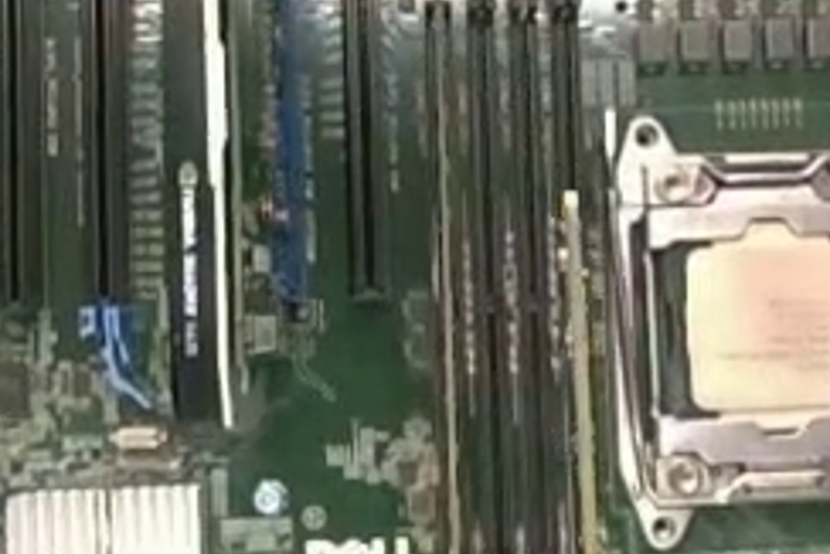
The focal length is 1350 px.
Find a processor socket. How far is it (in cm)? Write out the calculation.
Pixel: (777, 378)
Opposite edges: (770, 153), (780, 500)
Size in the image = √((780 − 770)² + (500 − 153)²) = 347 px
Physical size ≈ 8.3 cm
Depth = focal length × physical size / size in the image = 1350 × 8.3 / 347 = 32.3 cm
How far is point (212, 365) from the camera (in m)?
0.251
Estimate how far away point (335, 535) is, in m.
0.318
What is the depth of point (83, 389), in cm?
31.7
